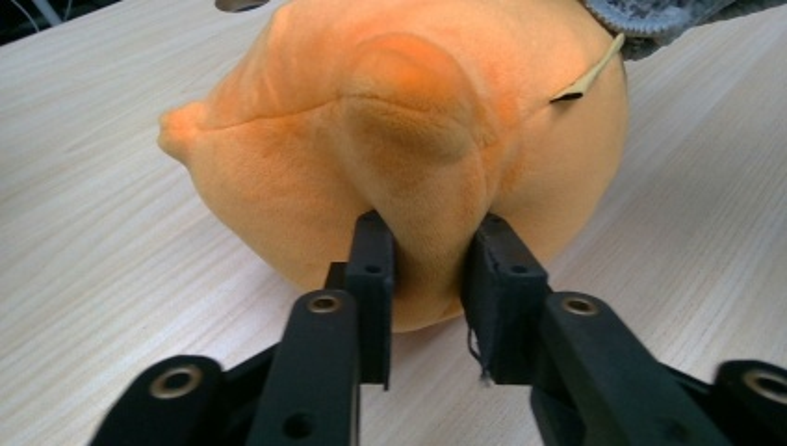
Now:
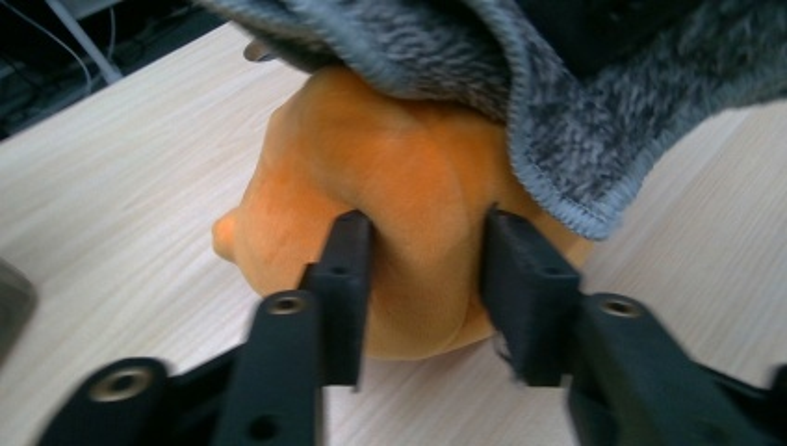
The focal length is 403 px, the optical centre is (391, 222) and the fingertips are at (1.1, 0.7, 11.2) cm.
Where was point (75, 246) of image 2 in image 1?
[7, 186]
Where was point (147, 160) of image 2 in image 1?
[99, 102]
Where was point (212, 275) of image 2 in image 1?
[166, 222]
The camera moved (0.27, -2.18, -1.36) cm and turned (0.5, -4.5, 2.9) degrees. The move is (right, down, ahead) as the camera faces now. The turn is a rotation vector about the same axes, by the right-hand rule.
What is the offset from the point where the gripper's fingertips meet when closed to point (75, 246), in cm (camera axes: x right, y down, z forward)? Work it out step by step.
In image 1: (7, 186)
Lens distortion: small
Corrected for the turn = (7, 186) rotated by (-0.5, 4.5, -2.9) degrees = (62, 209)
Disparity in y = 209 - 246 = -37 px
Pixels from centre = 209 - 222 = -13 px
Depth = (focal length × move down - pixels from centre × move ahead) / disparity = (403 × (-2.18) - (-13) × (-1.36)) / (-37) = (-878.54 - 17.68) / (-37) = -896.22 / (-37) = 24.2 cm
Right of the camera ≈ -19.2 cm
Down from the camera ≈ 1.5 cm
From the fingertips = (right, down, depth) - fingertips = (-19.2, 1.5, 24.2) - (1.1, 0.7, 11.2) = (-20.3, 0.8, 13.0) cm
Between the fingers? no
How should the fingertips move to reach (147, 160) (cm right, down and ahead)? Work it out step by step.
In image 1: (99, 102)
Lens distortion: small
Corrected for the turn = (99, 102) rotated by (-0.5, 4.5, -2.9) degrees = (140, 125)
Disparity in y = 125 - 160 = -35 px
Pixels from centre = 125 - 222 = -97 px
Depth = (focal length × move down - pixels from centre × move ahead) / disparity = (403 × (-2.18) - (-97) × (-1.36)) / (-35) = (-878.54 - 131.92) / (-35) = -1010.46 / (-35) = 28.9 cm
Right of the camera ≈ -17.7 cm
Down from the camera ≈ -4.4 cm
From the fingertips = (right, down, depth) - fingertips = (-17.7, -4.4, 28.9) - (1.1, 0.7, 11.2) = (-18.8, -5.1, 17.7) cm
Between the fingers? no
